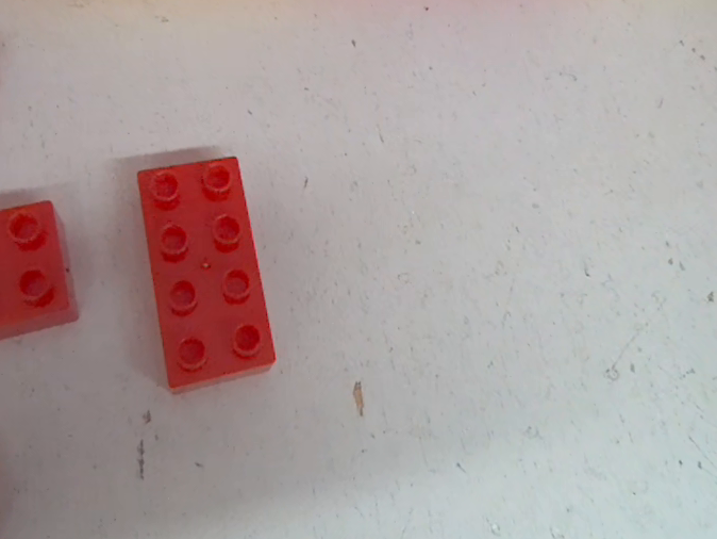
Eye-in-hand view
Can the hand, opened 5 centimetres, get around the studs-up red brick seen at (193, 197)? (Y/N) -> Y
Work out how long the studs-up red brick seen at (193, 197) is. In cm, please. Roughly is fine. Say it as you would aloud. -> six centimetres
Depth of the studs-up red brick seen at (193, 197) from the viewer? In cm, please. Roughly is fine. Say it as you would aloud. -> twenty-three centimetres
